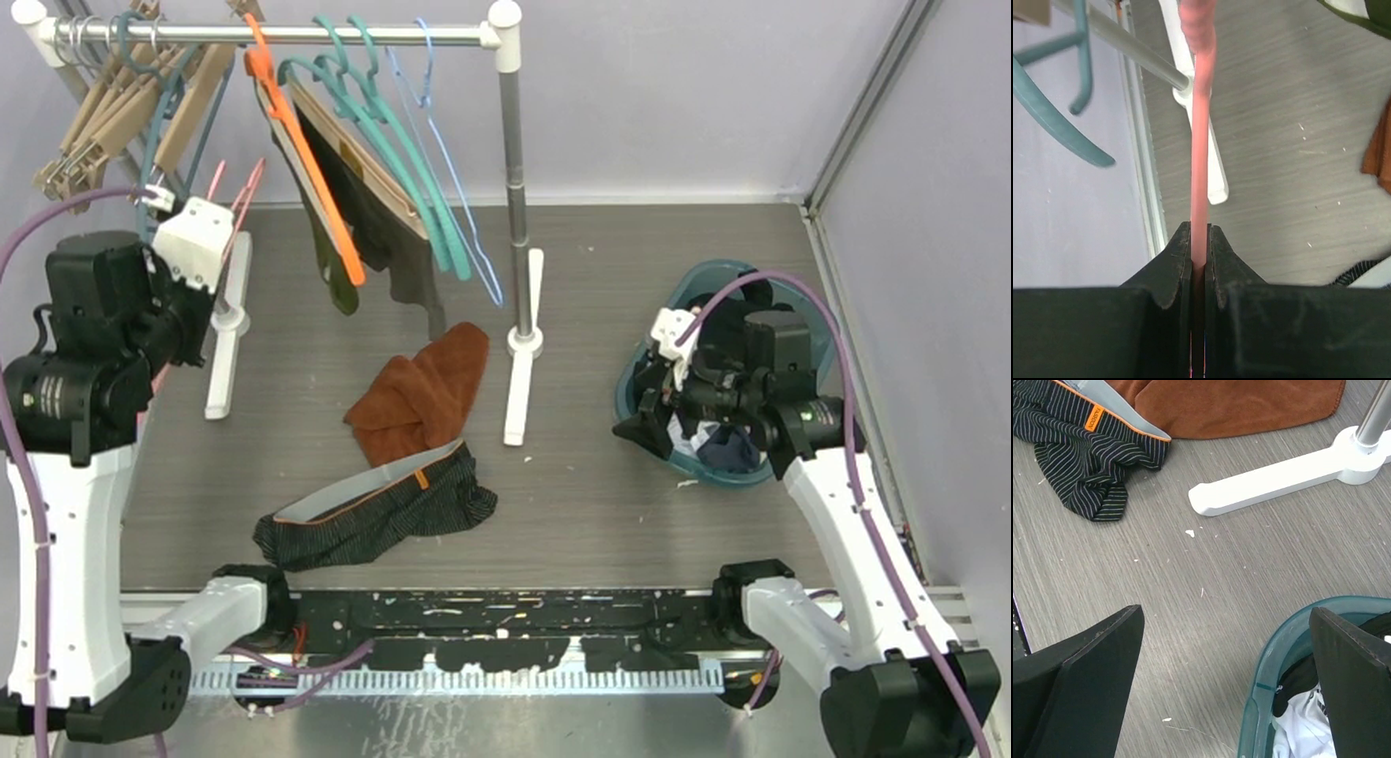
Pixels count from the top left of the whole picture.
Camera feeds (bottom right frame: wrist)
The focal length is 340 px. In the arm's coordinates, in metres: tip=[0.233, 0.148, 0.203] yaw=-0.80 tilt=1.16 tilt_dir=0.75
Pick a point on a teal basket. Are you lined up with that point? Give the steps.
Teal basket: pixel (1271, 655)
Where the gripper would land if lowered straight down: (1220, 647)
Offset right in the image: about 0.037 m
Offset up in the image: about -0.012 m
Image right, in the arm's axes = (cos(yaw), sin(yaw)) = (cos(-0.80), sin(-0.80)) = (0.697, -0.717)
Image up, in the arm's axes = (-sin(yaw), cos(yaw)) = (0.717, 0.697)
Move = offset right * image right + offset up * image up = 0.037 * (0.697, -0.717) + (-0.012) * (0.717, 0.697) = (0.017, -0.035) m
New position = tip + move = (0.233, 0.148) + (0.017, -0.035) = (0.250, 0.113) m
Distance to move = sqrt(0.017^2 + (-0.035)^2) = 0.039 m
Lined up (within 0.02 m)? 0.039 >= 0.02, so no
